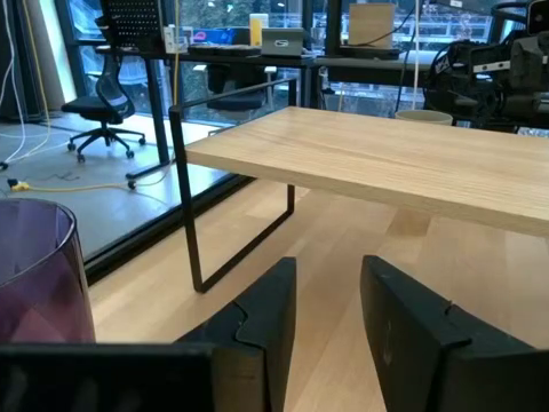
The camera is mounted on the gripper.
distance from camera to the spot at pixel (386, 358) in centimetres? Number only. 8.2
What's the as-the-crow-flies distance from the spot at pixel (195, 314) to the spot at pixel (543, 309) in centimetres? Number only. 32.8
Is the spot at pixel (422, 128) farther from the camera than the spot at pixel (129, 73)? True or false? false
